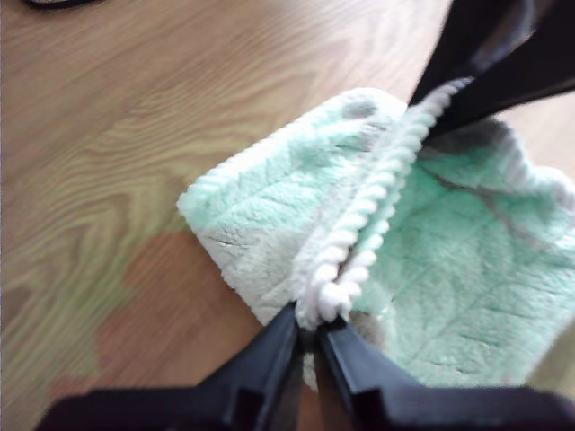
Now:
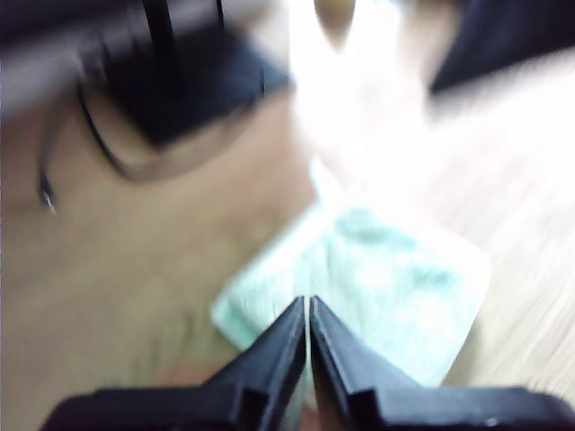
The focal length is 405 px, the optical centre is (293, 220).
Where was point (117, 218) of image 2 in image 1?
[24, 67]
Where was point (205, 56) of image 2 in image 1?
out of view
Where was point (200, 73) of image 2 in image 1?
out of view
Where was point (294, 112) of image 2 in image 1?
out of view
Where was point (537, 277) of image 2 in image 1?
out of view
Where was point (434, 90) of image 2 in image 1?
moved
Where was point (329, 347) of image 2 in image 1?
on the gripper
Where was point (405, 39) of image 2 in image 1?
out of view
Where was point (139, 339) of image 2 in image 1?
[57, 233]
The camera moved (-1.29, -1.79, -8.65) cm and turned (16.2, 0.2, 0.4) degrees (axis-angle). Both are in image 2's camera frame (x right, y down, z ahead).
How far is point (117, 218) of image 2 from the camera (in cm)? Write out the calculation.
In image 1: (24, 67)
Lens distortion: small
Without the rotation = (24, 67) rotated by (-16.2, -0.2, -0.4) degrees = (38, 190)
Shift in x = 38 − 117 = -79 px
Pixels from centre = 38 − 293 = -255 px
Depth = (focal length × move right − pixels from centre × move ahead) ÷ shift = (405 × (-1.29) − (-255) × (-8.65)) ÷ (-79) = (-522.45 − 2205.75) ÷ (-79) = -2728.2 ÷ (-79) = 34.5 cm
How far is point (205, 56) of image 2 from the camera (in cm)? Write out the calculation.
In image 1: out of view, so can't triangulate
Depth by eye ≈ 48.6 cm
